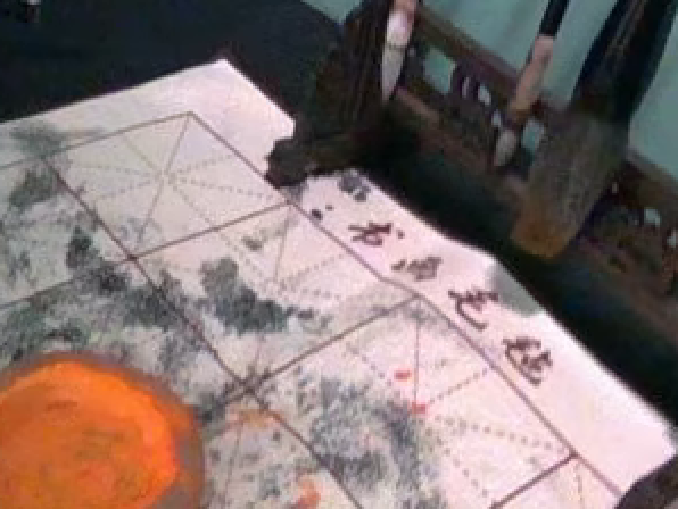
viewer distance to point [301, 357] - 39 centimetres
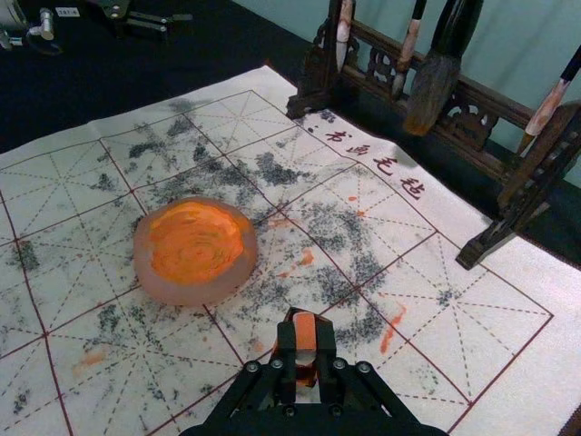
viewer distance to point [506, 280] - 27 centimetres
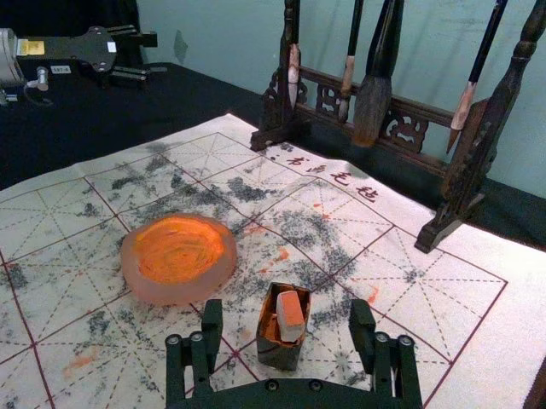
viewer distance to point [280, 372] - 21 centimetres
